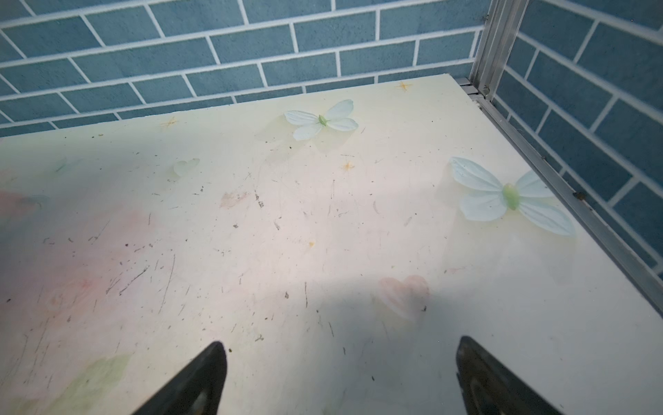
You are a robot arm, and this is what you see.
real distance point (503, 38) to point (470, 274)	37.1 cm
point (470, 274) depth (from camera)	17.7 cm
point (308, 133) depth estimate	31.6 cm
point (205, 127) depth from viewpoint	35.5 cm
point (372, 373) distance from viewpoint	14.3 cm
